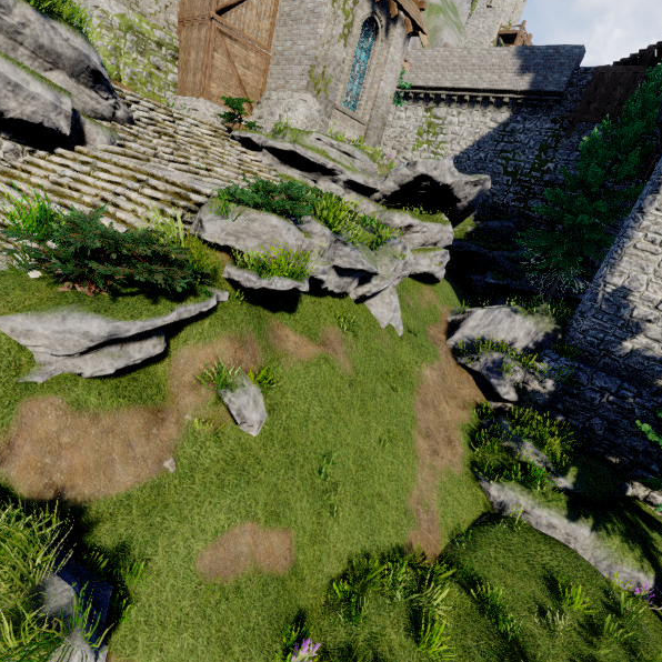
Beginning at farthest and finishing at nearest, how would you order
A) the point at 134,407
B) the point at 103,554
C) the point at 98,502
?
the point at 134,407
the point at 98,502
the point at 103,554

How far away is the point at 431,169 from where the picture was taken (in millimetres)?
17165

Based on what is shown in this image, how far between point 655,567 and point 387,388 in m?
8.49

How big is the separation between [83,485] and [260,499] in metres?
2.81

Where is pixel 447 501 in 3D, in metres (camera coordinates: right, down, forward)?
(3.28, 4.84, 9.92)

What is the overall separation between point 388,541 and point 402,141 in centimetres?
3145

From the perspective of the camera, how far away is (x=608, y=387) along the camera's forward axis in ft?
38.8

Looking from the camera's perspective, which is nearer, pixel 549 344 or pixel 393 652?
pixel 393 652

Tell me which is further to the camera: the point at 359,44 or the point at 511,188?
the point at 511,188

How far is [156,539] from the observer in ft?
17.5

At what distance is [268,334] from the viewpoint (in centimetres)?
843

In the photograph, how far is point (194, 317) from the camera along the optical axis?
6.94 metres

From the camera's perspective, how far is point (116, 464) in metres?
5.55

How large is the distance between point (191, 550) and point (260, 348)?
4007 mm

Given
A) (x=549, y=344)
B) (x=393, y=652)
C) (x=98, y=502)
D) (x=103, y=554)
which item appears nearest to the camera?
(x=103, y=554)

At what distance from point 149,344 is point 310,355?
408 cm

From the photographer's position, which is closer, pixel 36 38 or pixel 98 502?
pixel 98 502

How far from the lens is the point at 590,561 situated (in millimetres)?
9536

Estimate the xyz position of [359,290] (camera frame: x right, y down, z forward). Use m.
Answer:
(0.92, -1.31, 11.67)

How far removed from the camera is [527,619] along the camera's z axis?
770 cm

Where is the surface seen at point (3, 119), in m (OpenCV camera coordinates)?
(-7.50, -4.83, 8.29)

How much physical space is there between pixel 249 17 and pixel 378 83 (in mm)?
6627

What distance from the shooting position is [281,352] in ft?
28.4
